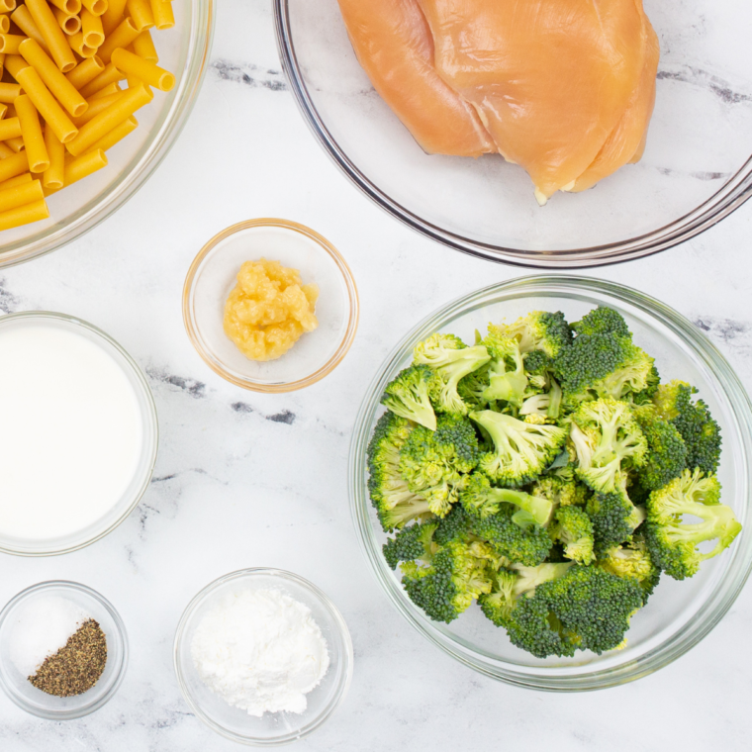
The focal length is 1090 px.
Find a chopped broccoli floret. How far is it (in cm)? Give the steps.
Pixel: (575, 613)
Endpoints: (509, 632), (642, 594)
Apparent size = √((642 − 509)² + (632 − 594)²) = 138 px
True size ≈ 6.1 cm
Depth = focal length × true size ÷ apparent size = 1090 × 6.1 ÷ 138 = 48.2 cm
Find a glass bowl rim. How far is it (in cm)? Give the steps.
Pixel: (317, 597)
Endpoints: (192, 599), (340, 704)
Apparent size = √((340 − 192)² + (704 − 599)²) = 181 px
True size ≈ 9.1 cm
Depth = focal length × true size ÷ apparent size = 1090 × 9.1 ÷ 181 = 54.8 cm
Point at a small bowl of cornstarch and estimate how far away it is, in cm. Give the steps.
Pixel: (263, 656)
Endpoints: (194, 599), (330, 715)
Apparent size = √((330 − 194)² + (715 − 599)²) = 179 px
True size ≈ 8.9 cm
Depth = focal length × true size ÷ apparent size = 1090 × 8.9 ÷ 179 = 54.2 cm
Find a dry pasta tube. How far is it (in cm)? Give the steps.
Pixel: (109, 119)
Endpoints: (68, 150), (147, 89)
Apparent size = √((147 − 68)² + (150 − 89)²) = 100 px
True size ≈ 4.3 cm
Depth = focal length × true size ÷ apparent size = 1090 × 4.3 ÷ 100 = 46.9 cm
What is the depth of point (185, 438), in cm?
54.6
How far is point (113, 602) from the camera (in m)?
0.549
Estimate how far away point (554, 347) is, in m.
0.485
